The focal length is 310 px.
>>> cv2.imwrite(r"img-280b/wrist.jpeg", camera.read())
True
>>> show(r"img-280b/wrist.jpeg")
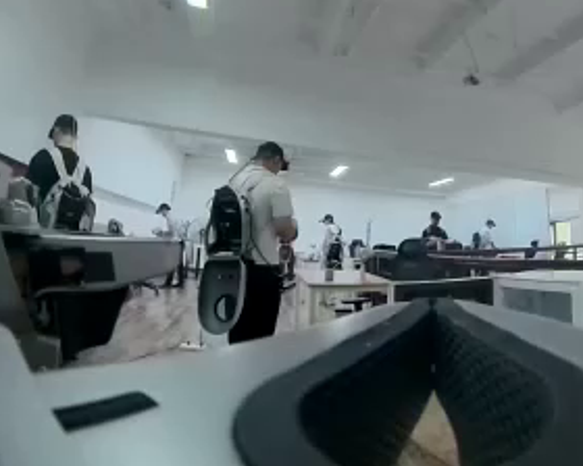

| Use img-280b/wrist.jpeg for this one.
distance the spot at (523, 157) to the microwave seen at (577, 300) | 4.54 m. |
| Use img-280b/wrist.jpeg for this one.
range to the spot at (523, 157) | 3.86 m. |
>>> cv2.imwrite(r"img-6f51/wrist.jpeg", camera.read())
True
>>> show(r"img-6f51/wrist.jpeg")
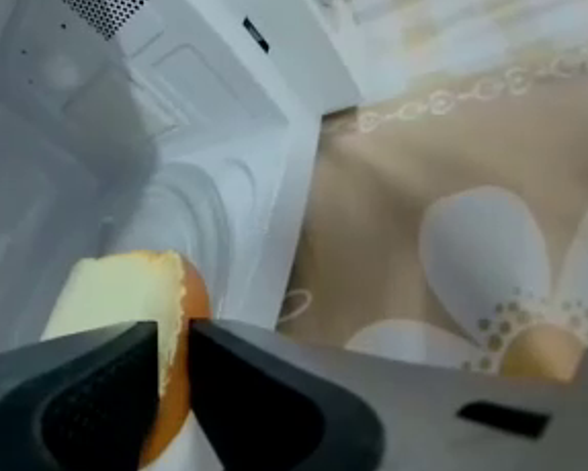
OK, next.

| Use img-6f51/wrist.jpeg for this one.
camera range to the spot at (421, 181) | 0.19 m. |
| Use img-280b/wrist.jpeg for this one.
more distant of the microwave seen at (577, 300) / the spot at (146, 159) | The spot at (146, 159). |
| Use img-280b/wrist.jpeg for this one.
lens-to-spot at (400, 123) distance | 3.79 m. |
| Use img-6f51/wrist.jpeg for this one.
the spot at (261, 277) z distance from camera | 0.16 m. |
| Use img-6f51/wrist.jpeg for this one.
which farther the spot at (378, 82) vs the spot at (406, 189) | The spot at (378, 82). |
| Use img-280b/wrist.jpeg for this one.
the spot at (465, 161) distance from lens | 3.84 m. |
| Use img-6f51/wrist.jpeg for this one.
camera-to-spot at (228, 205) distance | 0.18 m. |
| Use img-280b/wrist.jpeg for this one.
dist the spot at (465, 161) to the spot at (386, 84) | 1.60 m. |
